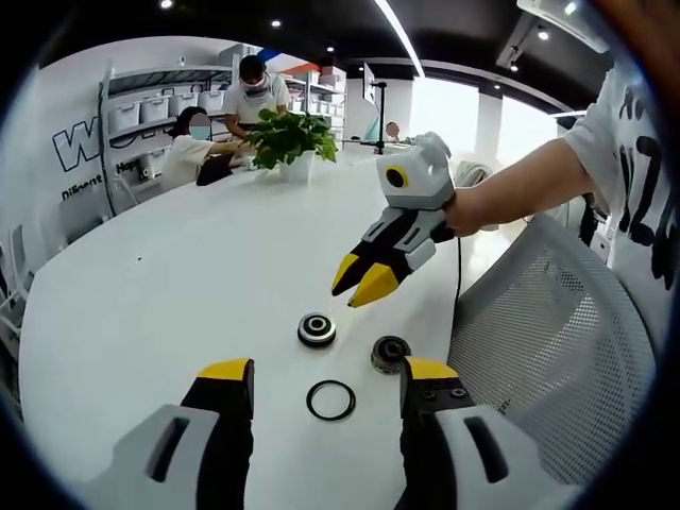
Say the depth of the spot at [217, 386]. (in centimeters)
7.3cm
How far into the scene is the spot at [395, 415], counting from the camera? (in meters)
0.171m
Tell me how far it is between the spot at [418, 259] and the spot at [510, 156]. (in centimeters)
545.5cm
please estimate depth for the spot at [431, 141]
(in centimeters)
19.2cm
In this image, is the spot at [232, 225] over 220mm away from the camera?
Yes
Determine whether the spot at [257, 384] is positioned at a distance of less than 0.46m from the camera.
Yes
